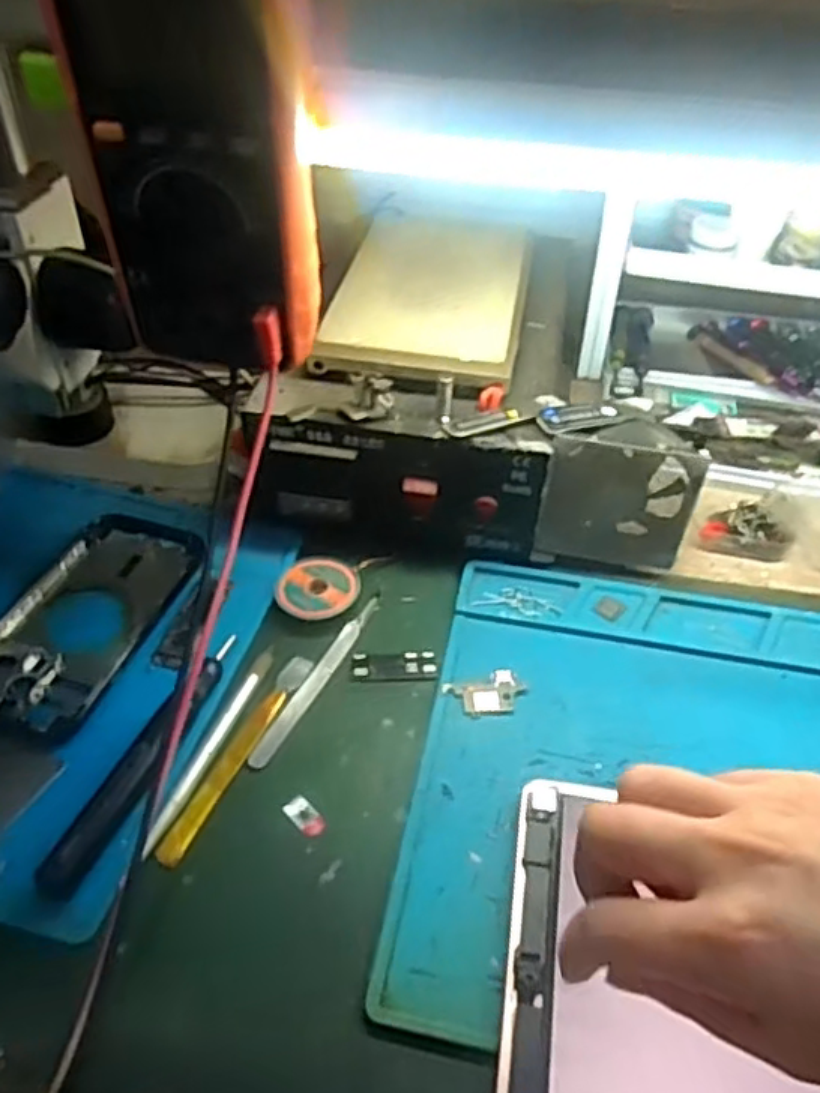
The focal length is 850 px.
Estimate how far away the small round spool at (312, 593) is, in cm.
46.7
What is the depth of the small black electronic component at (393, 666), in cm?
44.0
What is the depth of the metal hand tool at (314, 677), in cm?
43.5
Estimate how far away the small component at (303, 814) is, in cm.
37.6
